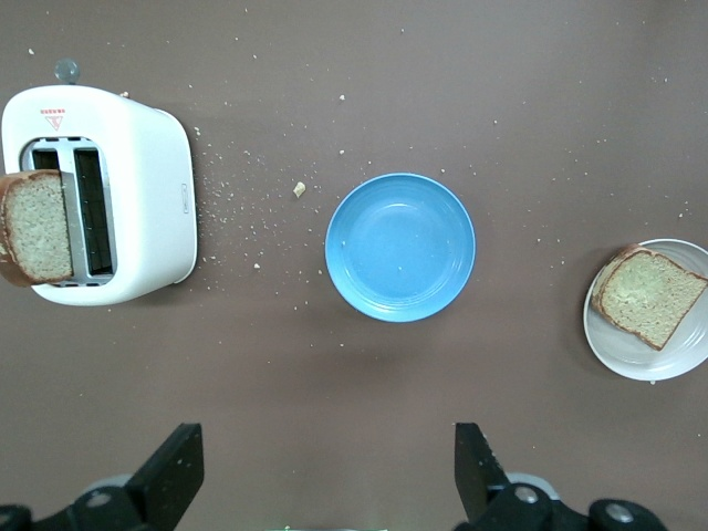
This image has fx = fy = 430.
**If the image were rotated 180 degrees, which side would the toaster be on, left or right?
a: left
b: right**
b

**Does a rightward nudge carry the toaster toward the centre or away from the centre of the image?
a: toward the centre
b: away from the centre**
a

